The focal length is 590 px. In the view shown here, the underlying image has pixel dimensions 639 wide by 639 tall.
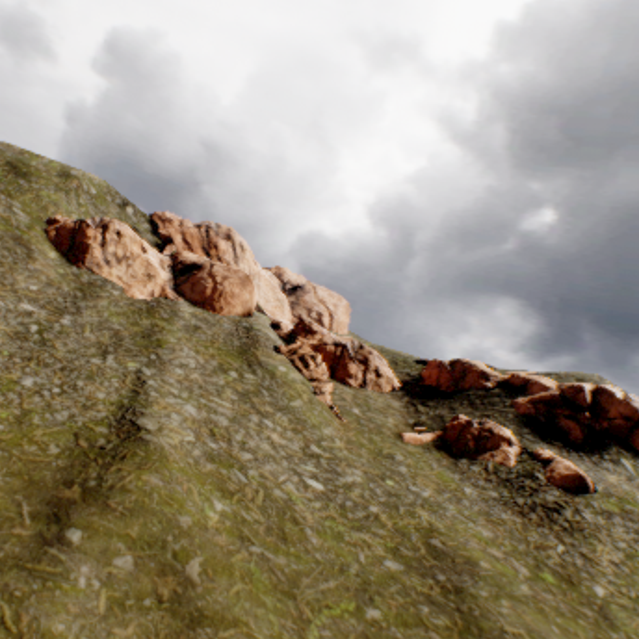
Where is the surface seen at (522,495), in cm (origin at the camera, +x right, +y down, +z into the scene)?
(1465, 1317, 4698)

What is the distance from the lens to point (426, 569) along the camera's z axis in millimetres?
34607

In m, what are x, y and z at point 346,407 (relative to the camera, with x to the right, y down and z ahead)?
(2.14, 8.29, 55.97)

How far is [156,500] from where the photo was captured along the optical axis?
29.9 m

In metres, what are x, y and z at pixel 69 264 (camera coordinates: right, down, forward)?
(-26.50, -5.73, 59.55)

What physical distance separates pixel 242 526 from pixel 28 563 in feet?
38.5

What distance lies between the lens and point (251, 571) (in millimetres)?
28683

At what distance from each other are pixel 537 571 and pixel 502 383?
29025mm

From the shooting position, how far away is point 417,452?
51785 millimetres

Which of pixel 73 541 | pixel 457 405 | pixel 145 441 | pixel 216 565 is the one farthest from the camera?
pixel 457 405

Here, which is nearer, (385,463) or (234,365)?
(385,463)

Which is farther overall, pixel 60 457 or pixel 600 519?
pixel 600 519

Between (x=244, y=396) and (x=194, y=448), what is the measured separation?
11182mm

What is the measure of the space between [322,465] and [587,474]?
73.6 feet

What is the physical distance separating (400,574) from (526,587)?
762 cm

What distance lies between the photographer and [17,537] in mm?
24659

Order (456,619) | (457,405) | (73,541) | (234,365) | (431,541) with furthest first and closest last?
1. (457,405)
2. (234,365)
3. (431,541)
4. (456,619)
5. (73,541)

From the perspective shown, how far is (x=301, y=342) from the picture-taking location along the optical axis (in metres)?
64.7

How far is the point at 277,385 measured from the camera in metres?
51.5

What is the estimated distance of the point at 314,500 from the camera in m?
38.4

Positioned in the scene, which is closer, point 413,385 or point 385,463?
point 385,463

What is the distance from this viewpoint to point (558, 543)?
41.9 meters

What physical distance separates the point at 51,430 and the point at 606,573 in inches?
1393
